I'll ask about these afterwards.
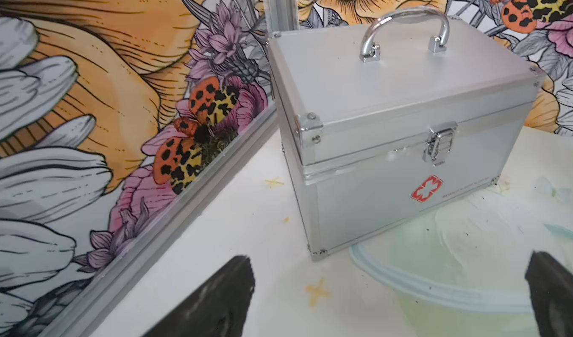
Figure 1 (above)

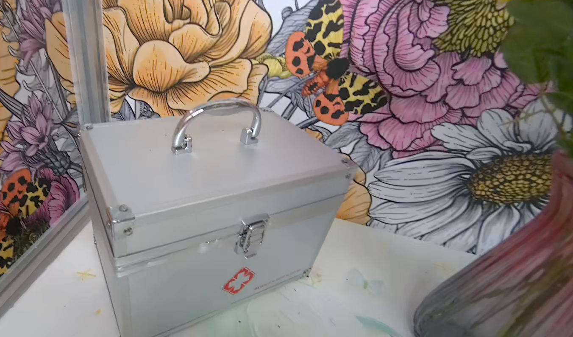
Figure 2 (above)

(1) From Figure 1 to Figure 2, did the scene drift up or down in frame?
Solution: down
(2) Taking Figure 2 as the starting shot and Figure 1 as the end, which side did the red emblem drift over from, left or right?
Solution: left
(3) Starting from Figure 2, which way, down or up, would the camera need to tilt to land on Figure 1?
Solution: down
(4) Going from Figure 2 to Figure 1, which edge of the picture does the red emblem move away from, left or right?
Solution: left
